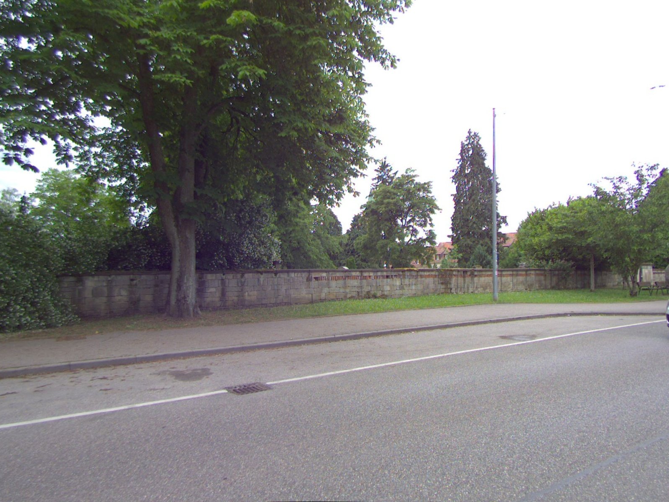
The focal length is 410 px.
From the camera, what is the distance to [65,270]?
11.7 metres

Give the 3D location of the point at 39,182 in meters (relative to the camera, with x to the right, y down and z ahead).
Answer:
(-36.25, -8.10, 49.31)

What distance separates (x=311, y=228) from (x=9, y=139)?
107 feet

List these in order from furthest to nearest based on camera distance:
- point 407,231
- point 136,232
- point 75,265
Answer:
point 407,231 > point 136,232 > point 75,265

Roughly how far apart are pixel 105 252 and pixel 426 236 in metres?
51.4

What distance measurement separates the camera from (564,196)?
3255cm

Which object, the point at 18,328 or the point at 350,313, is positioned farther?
the point at 350,313

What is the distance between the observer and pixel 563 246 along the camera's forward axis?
29.7 metres

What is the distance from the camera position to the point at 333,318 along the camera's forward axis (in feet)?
38.4

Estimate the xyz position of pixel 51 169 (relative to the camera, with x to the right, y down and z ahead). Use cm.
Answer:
(-3519, -971, 4983)

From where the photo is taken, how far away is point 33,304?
9.82m

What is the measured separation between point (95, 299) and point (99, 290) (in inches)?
11.1

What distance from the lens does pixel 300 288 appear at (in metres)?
16.1

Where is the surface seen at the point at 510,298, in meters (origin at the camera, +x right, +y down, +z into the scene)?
(7.53, 1.95, 18.00)

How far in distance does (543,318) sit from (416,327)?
4765 millimetres

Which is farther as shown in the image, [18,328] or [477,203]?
[477,203]

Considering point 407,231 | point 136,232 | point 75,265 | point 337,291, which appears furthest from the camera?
point 407,231

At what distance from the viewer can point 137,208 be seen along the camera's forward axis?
1168 cm

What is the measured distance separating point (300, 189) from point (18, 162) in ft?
29.3

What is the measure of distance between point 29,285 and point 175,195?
169 inches

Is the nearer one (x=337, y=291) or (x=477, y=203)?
(x=337, y=291)

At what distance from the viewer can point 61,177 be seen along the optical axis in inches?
2090

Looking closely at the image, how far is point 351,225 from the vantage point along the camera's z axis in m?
72.0
